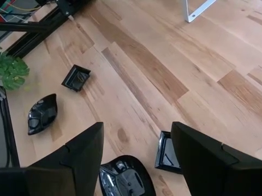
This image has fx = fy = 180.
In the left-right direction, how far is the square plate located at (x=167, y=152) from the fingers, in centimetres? 6.2 centimetres to the right, roughly.
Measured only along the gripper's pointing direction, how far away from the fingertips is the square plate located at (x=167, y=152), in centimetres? Around 14.6 centimetres forward.
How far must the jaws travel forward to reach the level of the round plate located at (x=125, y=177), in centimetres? Still 13.0 centimetres.
